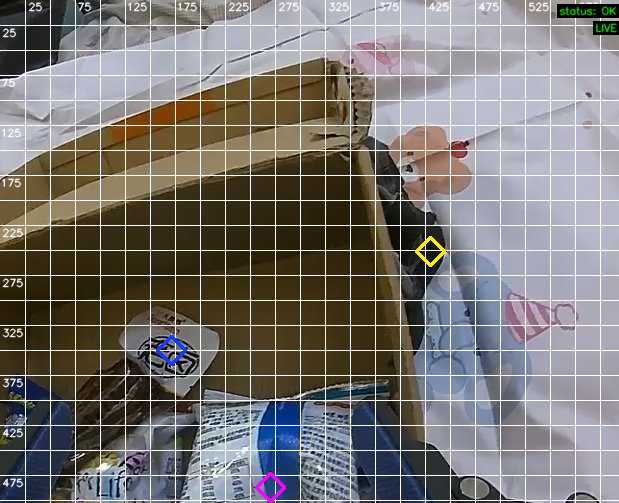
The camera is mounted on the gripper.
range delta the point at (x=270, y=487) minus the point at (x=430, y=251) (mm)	-142
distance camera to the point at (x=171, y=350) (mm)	241
